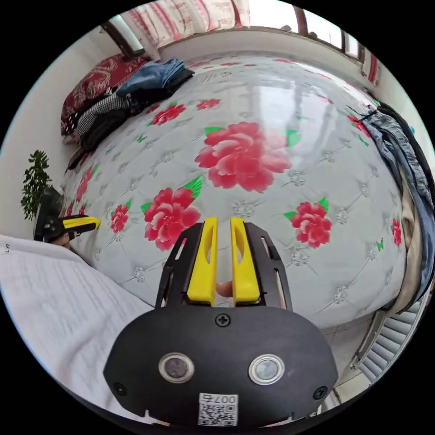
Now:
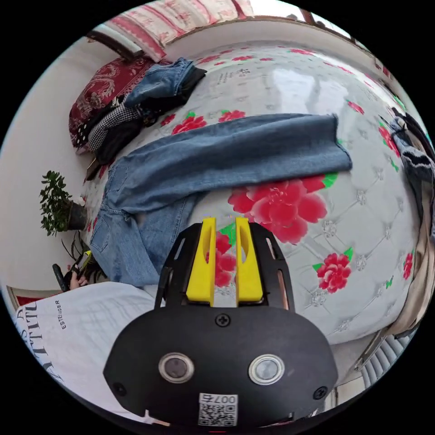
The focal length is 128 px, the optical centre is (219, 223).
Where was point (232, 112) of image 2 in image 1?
[209, 100]
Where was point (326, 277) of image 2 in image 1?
[303, 228]
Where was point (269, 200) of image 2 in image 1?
[234, 157]
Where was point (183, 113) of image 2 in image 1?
[167, 103]
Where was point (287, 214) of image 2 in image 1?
[251, 166]
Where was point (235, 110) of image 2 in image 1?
[212, 99]
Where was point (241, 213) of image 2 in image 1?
[206, 168]
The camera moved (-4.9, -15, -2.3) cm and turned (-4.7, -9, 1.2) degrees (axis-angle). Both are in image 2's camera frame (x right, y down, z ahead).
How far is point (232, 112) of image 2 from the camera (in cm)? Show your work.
Same point in image 1: (209, 100)
Lens distortion: too large to triangulate
Depth: about 41.7 cm
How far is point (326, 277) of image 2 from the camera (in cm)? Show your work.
Same point in image 1: (303, 228)
Lens distortion: too large to triangulate
Depth: about 24.0 cm
